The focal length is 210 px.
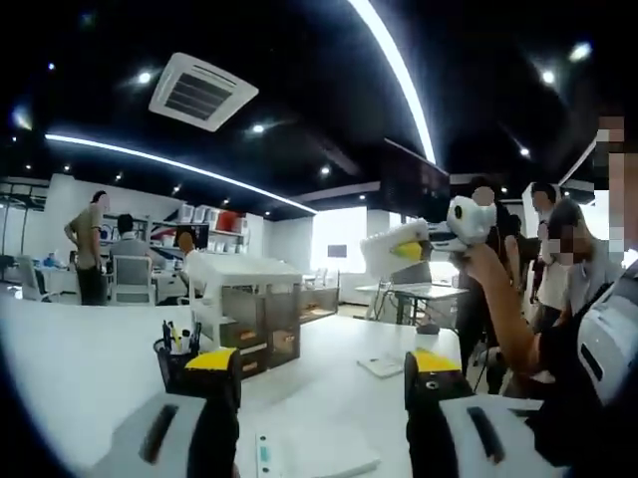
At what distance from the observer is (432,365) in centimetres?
8.6

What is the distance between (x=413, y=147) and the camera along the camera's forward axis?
9.409 feet

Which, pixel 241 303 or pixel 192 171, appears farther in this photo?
pixel 192 171

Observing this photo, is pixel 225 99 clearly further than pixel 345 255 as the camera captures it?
No

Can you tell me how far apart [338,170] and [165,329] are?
4.086 metres

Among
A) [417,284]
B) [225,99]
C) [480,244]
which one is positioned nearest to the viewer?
[480,244]

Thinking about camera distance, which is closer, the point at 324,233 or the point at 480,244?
the point at 480,244

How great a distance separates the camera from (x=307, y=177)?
4263 mm

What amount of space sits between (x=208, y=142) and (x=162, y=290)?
235.4 centimetres

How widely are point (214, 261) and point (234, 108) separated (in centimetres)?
194.9

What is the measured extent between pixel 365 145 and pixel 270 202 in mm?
3204

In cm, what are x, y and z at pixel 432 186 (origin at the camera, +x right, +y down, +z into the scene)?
(60.2, -36.3, 100.8)

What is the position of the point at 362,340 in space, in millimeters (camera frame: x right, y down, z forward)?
(131, 290, 647)

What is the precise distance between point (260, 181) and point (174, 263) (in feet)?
8.830

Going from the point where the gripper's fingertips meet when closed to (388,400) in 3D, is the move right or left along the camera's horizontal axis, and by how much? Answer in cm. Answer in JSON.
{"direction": "right", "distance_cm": 12.2}

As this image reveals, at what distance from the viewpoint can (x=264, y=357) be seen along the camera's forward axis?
394mm

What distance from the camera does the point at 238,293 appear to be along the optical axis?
1.154ft

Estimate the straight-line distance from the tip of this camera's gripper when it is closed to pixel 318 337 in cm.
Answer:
59.9

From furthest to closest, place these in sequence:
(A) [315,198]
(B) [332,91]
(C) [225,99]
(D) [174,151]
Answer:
(A) [315,198] > (D) [174,151] > (B) [332,91] > (C) [225,99]

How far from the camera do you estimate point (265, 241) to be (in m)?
6.184

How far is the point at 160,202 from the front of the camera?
3.732 meters

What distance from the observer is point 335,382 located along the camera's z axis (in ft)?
1.235

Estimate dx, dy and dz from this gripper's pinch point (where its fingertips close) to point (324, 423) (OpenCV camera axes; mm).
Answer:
(5, 211, 119)

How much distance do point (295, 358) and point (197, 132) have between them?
3.356 m

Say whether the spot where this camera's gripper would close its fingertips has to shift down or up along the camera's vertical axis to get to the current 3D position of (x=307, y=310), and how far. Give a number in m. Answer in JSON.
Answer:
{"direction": "down", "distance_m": 0.053}

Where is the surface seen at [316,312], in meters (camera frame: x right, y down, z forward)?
(-0.012, 0.111, 0.381)

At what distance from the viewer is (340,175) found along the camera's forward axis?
4.123 meters
